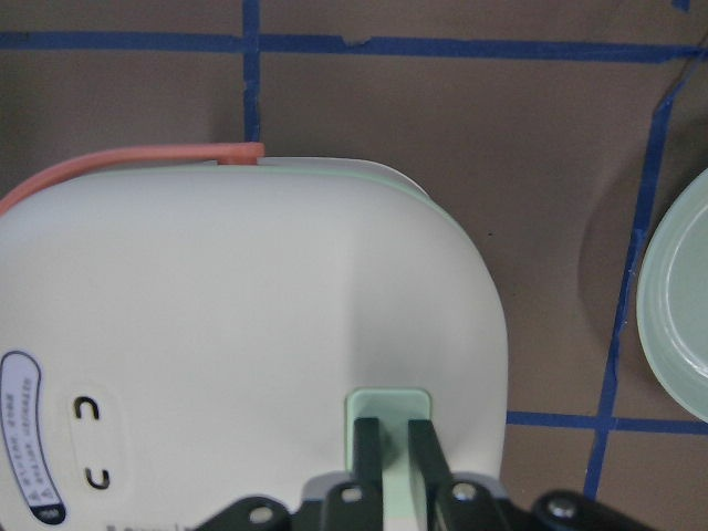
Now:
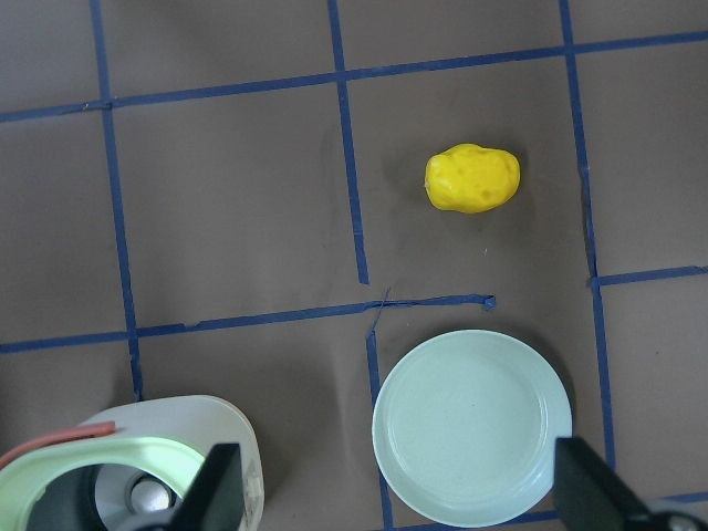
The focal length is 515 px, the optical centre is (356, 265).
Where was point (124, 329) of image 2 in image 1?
[238, 32]
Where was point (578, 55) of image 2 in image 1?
out of view
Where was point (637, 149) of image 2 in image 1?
out of view
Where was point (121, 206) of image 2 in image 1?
out of view
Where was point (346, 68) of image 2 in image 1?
out of view
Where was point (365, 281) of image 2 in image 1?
[682, 4]
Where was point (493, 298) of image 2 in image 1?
out of view
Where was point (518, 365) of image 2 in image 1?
out of view
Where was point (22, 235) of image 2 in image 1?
out of view
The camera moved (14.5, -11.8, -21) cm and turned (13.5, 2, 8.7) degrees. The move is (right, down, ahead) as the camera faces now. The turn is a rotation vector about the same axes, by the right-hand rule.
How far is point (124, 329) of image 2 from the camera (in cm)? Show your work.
Match in image 1: (238, 32)
Lens distortion: small
With the camera's turn undone = (238, 32) rotated by (-13.5, -2, -8.7) degrees = (205, 185)
Parallax in y = 185 − 329 = -144 px
Pixels from centre = 185 − 265 = -80 px
Depth = (focal length × move down − pixels from centre × move ahead) / parallax = (515 × (-11.8) − (-80) × (-21)) / (-144) = (-6077 − 1680) / (-144) = -7757 / (-144) = 53.9 cm
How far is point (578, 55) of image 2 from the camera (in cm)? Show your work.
Match in image 1: out of view, so can't triangulate
Depth ≈ 52.8 cm
